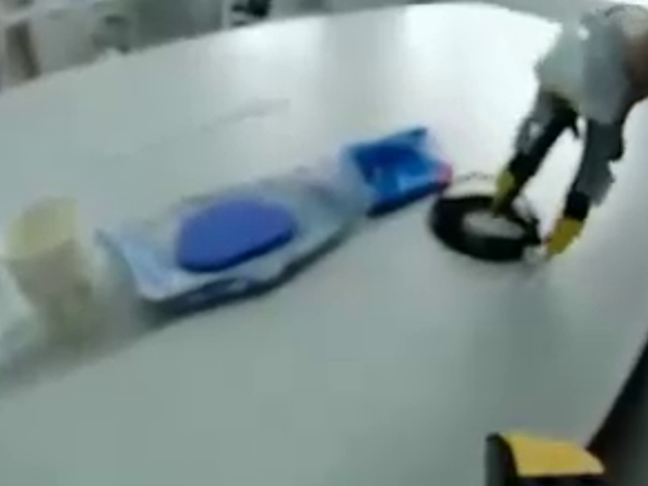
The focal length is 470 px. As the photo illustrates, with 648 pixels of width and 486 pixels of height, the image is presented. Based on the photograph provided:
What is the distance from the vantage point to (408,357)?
0.308 metres

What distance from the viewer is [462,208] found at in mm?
451

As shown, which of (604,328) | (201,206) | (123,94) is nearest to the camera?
(604,328)

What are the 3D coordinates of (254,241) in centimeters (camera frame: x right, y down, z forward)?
(-5.6, -0.1, 38.3)

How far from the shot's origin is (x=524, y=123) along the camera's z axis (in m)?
0.393

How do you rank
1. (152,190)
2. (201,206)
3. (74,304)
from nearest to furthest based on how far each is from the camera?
(74,304)
(201,206)
(152,190)

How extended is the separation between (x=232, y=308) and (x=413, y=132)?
0.295 meters

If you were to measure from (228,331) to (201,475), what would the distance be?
0.368 ft

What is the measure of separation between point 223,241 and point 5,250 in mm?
174

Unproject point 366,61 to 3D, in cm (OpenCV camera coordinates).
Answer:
(10.0, -36.7, 92.2)

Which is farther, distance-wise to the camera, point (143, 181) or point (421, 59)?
point (421, 59)

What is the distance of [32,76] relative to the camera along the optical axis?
8.286 feet

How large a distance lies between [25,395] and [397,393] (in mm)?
241

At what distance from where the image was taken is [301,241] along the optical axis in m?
0.391

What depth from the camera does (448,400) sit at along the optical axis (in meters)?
0.280

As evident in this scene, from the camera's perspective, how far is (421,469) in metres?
0.241

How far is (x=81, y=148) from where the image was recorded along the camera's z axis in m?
0.570

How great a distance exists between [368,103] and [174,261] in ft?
1.490

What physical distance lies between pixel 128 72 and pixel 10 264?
773mm

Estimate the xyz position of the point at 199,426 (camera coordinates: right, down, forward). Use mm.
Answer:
(-69, 108, 255)

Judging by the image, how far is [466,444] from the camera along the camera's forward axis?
0.254 m

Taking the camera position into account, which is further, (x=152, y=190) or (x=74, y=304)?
(x=152, y=190)

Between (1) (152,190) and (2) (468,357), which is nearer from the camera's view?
(2) (468,357)
